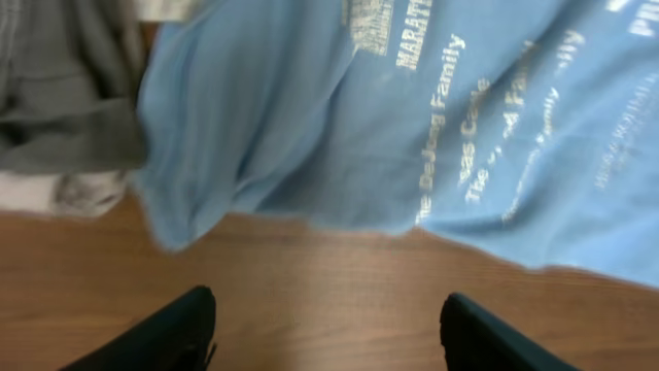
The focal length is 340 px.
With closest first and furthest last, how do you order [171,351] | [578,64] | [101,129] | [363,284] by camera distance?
[171,351] < [101,129] < [578,64] < [363,284]

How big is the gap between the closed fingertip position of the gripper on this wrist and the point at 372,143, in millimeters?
139

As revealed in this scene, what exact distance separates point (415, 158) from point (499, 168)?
58 mm

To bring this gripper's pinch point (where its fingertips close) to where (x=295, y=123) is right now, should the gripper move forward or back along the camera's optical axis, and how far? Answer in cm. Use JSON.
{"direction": "forward", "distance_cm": 11.6}

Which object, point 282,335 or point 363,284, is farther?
point 282,335

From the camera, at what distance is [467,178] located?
22.6 centimetres

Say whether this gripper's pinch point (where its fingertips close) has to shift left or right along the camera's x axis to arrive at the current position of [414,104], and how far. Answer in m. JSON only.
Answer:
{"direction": "right", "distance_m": 0.053}

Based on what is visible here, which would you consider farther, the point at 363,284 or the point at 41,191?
the point at 363,284

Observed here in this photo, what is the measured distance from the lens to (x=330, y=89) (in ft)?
0.665

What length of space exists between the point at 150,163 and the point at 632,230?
0.338m

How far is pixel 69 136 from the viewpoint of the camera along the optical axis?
16.8 centimetres

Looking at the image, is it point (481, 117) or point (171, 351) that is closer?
point (171, 351)

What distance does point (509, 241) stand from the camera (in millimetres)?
247

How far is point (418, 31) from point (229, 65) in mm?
111

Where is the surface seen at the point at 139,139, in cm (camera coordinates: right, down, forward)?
(-10.7, -2.6, 18.7)

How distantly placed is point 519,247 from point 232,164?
0.712ft

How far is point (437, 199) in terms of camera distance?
23.3 centimetres

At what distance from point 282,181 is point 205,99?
7.1 centimetres

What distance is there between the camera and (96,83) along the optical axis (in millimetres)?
152

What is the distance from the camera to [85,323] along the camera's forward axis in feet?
0.941

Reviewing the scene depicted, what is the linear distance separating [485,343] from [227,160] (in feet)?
0.610

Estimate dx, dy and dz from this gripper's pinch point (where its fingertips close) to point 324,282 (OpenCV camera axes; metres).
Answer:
(-0.004, 0.043, 0.171)

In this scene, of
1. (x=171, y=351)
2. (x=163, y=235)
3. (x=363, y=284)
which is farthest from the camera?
(x=363, y=284)

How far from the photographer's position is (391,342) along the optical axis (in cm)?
29.4

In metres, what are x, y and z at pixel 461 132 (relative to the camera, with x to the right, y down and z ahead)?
(0.084, -0.035, 0.213)

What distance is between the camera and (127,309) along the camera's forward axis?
0.917 feet

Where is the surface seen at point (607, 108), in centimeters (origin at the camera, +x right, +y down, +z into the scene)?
(17.2, -4.9, 20.6)
